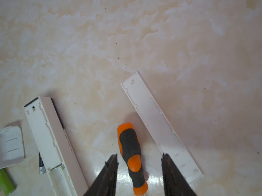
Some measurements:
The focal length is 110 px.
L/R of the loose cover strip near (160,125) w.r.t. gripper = Right.
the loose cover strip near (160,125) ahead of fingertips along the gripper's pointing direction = 5.4 centimeters.
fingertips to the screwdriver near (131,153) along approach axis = 2.5 centimeters.
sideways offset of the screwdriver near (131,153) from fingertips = Left 0.6 centimeters.
